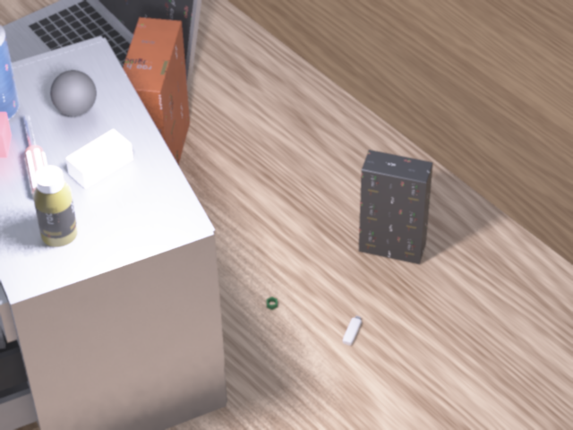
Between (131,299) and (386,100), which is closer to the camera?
(131,299)

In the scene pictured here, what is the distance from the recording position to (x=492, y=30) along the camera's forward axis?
3.71 m

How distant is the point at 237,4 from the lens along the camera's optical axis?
149.17 inches

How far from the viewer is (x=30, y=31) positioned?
244.9 centimetres

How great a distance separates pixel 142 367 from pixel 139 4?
0.77 meters

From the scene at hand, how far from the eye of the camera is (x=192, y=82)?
2.38m

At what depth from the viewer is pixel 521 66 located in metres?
3.62

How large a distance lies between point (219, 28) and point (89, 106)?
0.69m

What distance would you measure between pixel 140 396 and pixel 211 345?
112mm

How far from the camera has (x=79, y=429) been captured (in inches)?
72.82

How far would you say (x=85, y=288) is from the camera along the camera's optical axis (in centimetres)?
167.0

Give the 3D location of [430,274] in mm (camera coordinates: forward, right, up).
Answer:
(2102, 204, -85)

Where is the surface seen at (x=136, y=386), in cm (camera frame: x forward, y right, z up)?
(183.9, -18.7, -21.3)

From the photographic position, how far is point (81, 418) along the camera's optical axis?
1836 mm

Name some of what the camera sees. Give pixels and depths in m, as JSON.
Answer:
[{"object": "bottle", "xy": [55, 208], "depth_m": 1.642}, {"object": "plug", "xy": [352, 331], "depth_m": 2.025}]

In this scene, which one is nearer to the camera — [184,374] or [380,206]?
[184,374]

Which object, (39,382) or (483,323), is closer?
(39,382)

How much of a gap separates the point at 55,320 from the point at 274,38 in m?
0.90
